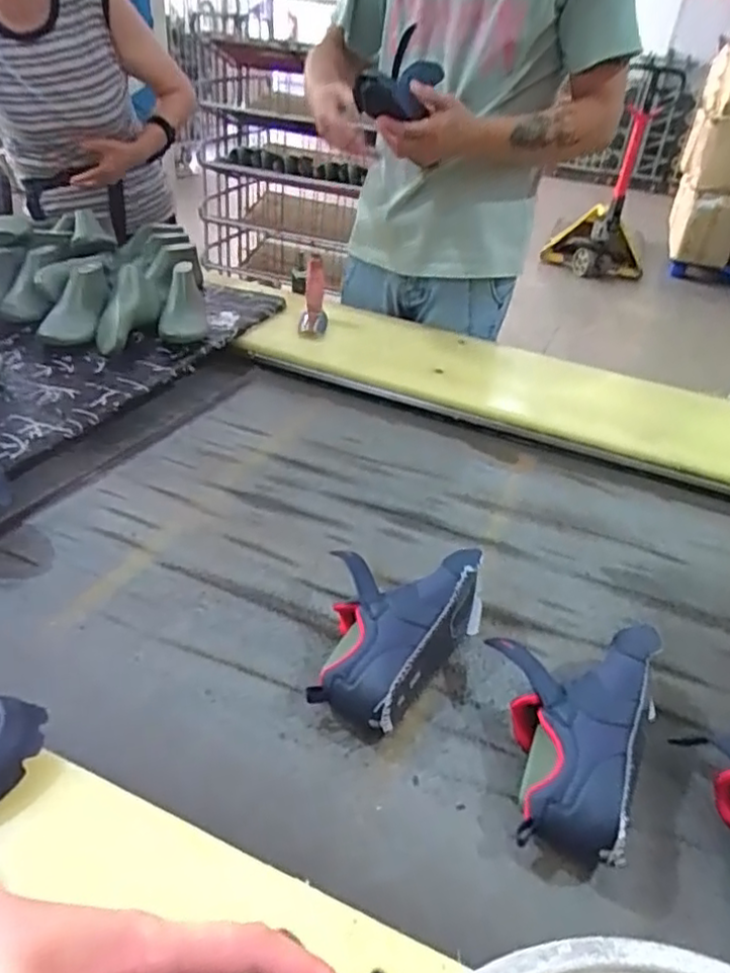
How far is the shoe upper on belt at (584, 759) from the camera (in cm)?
60.0
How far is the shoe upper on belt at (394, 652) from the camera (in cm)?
66.8
